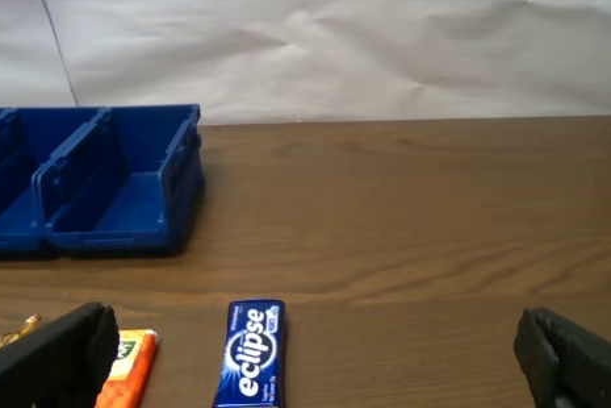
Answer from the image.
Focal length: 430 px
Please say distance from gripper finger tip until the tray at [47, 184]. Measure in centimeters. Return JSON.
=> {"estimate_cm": 32.2}
